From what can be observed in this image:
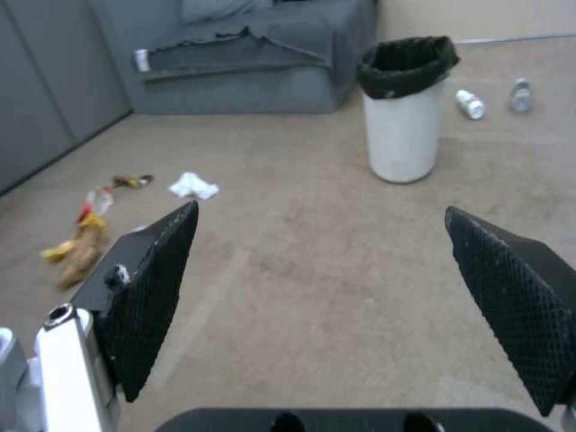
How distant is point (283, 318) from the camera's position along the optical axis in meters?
0.662

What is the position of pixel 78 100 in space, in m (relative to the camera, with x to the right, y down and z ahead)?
(-1.258, -0.550, 1.759)

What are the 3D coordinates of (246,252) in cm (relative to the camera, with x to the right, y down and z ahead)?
(-11.5, 6.5, 83.7)

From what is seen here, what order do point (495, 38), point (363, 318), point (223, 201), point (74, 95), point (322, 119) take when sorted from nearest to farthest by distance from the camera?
1. point (363, 318)
2. point (223, 201)
3. point (322, 119)
4. point (495, 38)
5. point (74, 95)

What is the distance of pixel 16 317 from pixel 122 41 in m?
1.405

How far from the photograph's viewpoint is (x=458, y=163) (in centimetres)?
89.9

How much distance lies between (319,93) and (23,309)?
1.212 m

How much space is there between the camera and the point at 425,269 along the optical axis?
0.672m

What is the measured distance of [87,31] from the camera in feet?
5.564

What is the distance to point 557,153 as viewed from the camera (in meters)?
0.832

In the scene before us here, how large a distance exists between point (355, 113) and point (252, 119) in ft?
1.712

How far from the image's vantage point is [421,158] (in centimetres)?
84.8

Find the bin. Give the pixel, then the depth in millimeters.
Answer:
[404, 108], 776 millimeters

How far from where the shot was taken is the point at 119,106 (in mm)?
1915

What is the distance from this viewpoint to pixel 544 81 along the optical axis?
1.125 m

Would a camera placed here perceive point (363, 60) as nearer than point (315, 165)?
Yes

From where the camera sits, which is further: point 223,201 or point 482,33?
point 482,33

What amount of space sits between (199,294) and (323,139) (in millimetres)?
688
